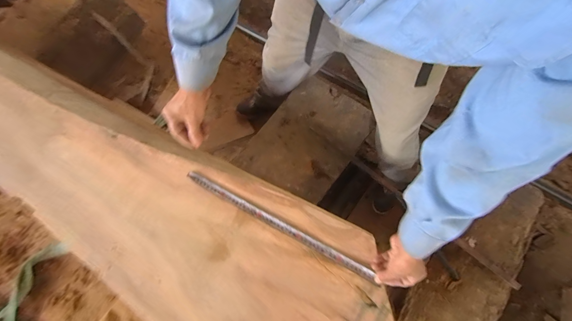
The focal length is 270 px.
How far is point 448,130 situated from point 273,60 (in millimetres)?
552

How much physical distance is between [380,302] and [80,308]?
107.4 centimetres

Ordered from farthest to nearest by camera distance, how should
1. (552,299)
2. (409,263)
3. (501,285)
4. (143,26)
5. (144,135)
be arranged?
(143,26) → (552,299) → (501,285) → (144,135) → (409,263)

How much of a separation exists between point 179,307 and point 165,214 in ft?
0.652

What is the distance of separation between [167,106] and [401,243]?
497 mm

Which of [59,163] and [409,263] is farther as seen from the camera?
[59,163]

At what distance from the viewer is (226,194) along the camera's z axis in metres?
0.621

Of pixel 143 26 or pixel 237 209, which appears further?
pixel 143 26

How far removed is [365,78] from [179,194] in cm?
51.0

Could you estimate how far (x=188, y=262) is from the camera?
0.574m

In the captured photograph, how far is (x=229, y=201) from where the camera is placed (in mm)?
616

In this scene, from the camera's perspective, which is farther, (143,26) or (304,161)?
(143,26)

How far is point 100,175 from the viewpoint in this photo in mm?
646

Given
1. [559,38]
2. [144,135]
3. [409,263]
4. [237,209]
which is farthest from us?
[144,135]

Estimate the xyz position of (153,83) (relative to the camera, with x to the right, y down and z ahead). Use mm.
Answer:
(-646, -377, 1299)

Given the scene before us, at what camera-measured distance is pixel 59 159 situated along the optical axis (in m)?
0.656

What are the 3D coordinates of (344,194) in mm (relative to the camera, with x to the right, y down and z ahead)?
(233, 136, 1071)

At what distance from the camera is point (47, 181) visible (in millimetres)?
635

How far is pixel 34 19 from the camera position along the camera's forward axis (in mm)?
1062

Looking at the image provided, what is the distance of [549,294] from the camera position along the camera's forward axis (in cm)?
96.4

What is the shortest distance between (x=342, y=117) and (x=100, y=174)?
73.4cm

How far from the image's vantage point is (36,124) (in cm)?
68.5

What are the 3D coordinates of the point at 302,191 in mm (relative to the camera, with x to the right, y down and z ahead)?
(52, 99, 860)
